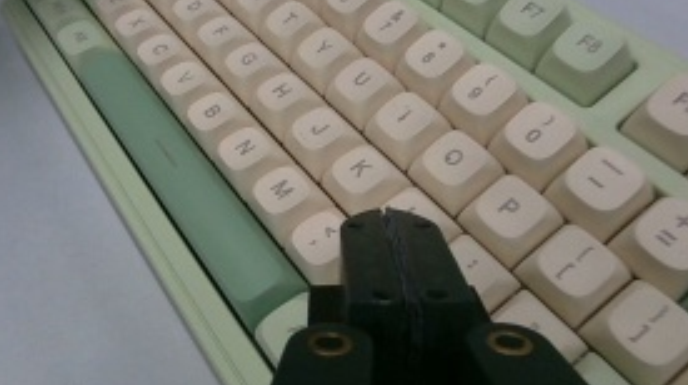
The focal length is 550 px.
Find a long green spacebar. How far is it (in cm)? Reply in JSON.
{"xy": [253, 276], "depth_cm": 13.2}
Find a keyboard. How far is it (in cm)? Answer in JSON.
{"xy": [306, 73], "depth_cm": 16.4}
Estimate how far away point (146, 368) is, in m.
0.154
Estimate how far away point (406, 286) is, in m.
0.074
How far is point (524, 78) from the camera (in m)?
0.147
